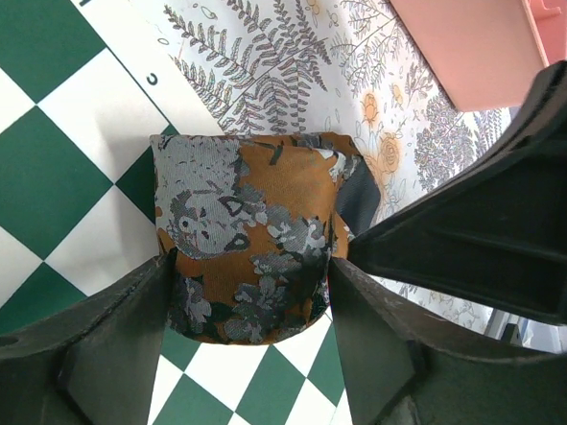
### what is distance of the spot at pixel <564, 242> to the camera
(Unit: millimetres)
It's 156 millimetres away.

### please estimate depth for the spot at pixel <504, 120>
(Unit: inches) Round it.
About 21 inches.

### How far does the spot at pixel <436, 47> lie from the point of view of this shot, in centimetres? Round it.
Looks like 35 centimetres.

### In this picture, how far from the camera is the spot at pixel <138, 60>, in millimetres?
Its depth is about 161 millimetres.

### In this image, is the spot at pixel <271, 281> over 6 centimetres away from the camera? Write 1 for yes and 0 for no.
1

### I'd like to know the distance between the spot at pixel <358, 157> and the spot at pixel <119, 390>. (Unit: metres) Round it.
That's roughly 0.20 metres.

